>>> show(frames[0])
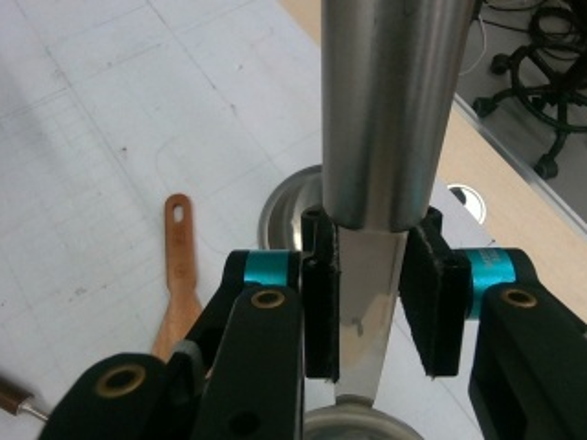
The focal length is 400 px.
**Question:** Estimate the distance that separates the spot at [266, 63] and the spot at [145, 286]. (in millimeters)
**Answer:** ~275 mm.

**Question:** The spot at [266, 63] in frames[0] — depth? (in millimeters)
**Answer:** ~458 mm.

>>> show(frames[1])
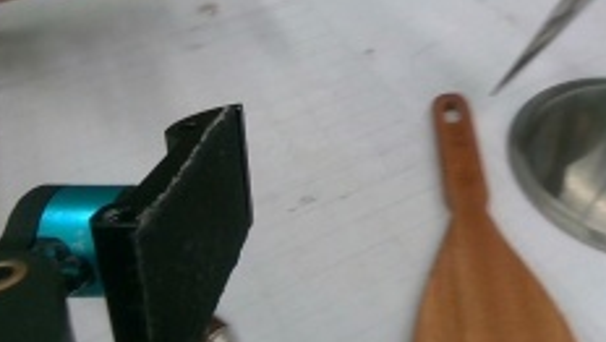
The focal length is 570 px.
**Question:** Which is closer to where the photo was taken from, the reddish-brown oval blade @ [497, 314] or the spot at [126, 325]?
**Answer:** The spot at [126, 325].

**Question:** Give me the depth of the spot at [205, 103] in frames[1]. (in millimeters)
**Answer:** ~399 mm.

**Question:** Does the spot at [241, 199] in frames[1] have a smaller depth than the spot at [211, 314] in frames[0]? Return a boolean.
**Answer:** False

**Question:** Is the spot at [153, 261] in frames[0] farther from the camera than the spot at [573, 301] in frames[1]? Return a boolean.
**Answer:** True

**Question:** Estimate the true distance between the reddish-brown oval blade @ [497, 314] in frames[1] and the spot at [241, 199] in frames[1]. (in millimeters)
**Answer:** ~185 mm.

